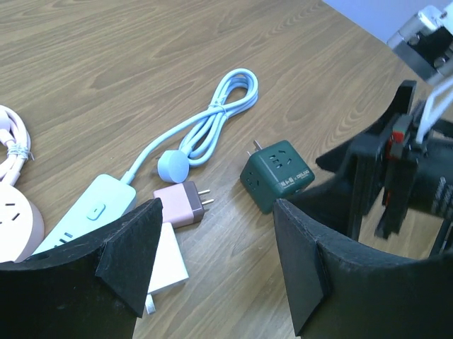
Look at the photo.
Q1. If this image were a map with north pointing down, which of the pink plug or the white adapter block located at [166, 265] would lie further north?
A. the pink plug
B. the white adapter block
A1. B.

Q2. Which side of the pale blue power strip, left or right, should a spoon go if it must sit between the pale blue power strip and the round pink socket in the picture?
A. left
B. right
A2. A.

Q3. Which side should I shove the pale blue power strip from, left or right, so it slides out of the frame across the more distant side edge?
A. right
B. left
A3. B.

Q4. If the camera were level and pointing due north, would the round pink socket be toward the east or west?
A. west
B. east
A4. A.

